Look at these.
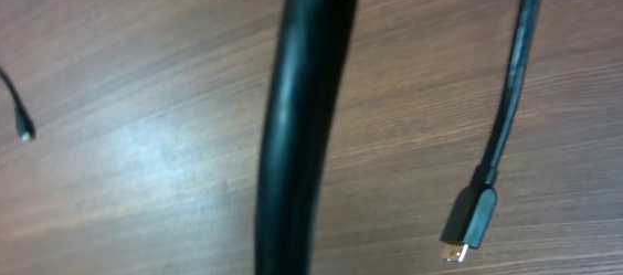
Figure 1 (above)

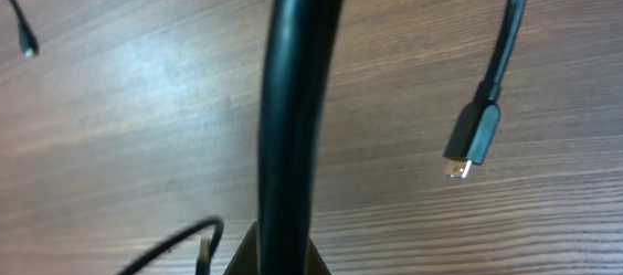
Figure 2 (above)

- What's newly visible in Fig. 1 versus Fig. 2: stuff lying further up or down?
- Up.
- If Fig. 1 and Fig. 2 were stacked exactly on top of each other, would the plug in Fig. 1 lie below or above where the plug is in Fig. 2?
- Below.
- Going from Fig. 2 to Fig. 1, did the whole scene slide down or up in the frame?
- Down.
